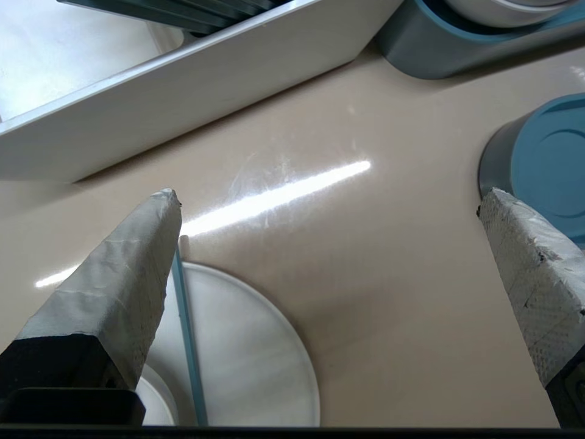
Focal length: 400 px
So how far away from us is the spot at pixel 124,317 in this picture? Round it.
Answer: 4 in
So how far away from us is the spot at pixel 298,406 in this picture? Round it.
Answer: 12 in
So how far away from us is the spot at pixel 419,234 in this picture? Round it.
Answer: 13 in
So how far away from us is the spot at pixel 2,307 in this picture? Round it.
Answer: 12 in
